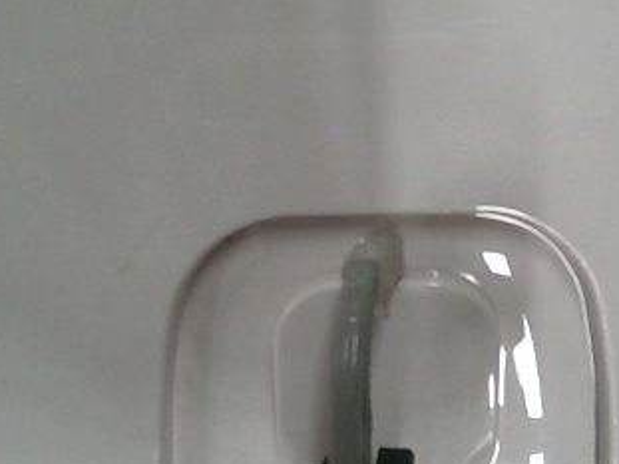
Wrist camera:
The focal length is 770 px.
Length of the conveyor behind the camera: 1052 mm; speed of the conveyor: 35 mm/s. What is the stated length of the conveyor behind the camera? The stated length of the conveyor is 1052 mm.
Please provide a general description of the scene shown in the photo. The photo shows a shiny object with rounded corners, apparently transparent, on a plain, pale grey surface. A greenish-grey, tube-like part with a paler tip extends over it from the lower edge of the view. Bright reflections are visible on the right side of the shiny object.
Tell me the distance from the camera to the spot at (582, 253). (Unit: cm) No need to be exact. 19 cm
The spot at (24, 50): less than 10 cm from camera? Nope
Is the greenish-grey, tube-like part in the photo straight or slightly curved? The greenish-grey part is slightly curved.
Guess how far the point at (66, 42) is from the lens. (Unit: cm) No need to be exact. 20 cm
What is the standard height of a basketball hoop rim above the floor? 10 feet (about 3.05 metres)
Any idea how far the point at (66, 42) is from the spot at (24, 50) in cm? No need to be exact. 1 cm
